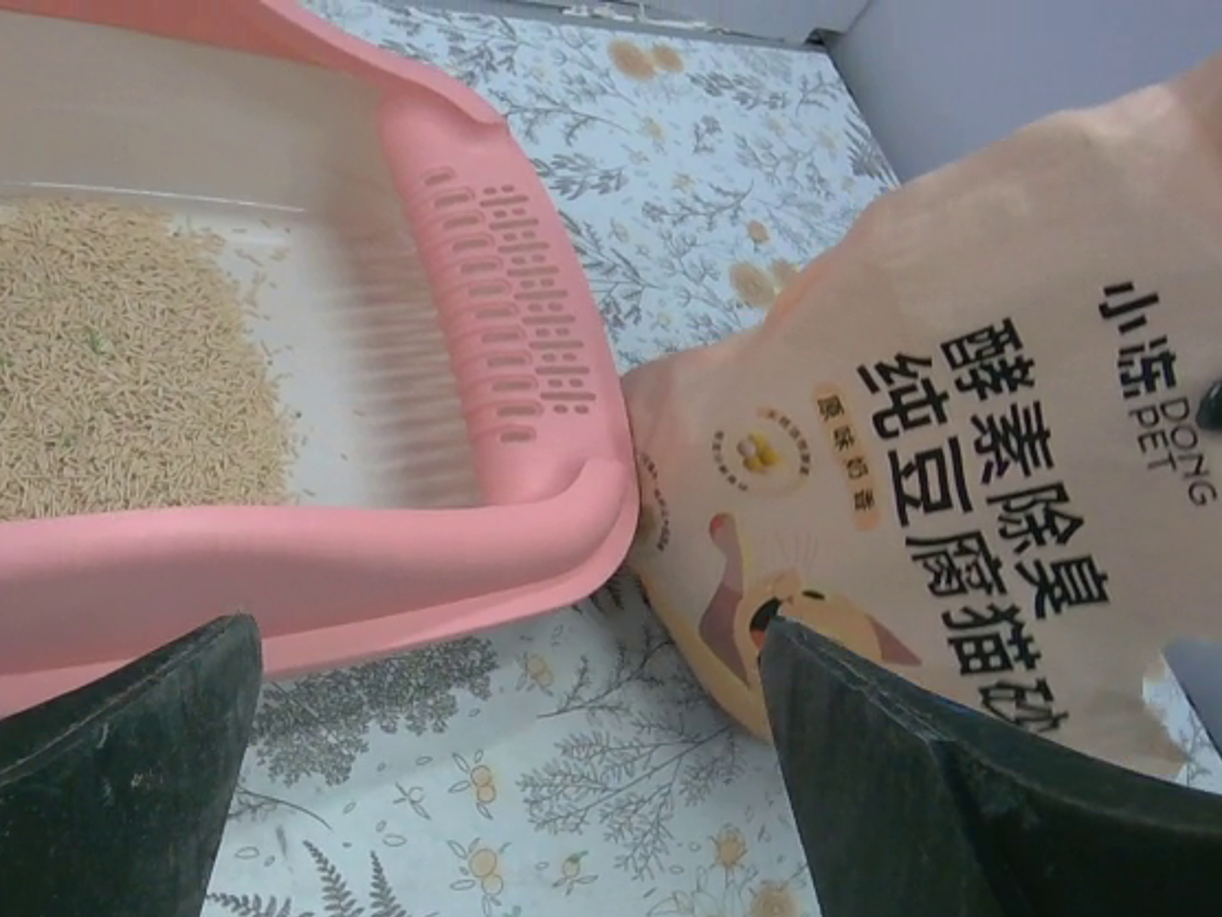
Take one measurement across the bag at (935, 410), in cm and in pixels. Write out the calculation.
Actual size ≈ 20.0 cm
Endpoints: (631, 410), (1194, 410)
Size in pixels = 1194 - 631 = 563 px
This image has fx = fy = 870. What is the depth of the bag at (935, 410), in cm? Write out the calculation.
Depth = focal length * actual size / size in pixels = 870 * 20.0 / 563 = 30.9 cm
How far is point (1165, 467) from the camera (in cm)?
24.1
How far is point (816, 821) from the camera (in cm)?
12.6
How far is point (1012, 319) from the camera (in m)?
0.26
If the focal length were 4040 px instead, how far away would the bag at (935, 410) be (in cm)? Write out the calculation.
Depth = focal length * actual size / size in pixels = 4040 * 20.0 / 563 = 143.5 cm
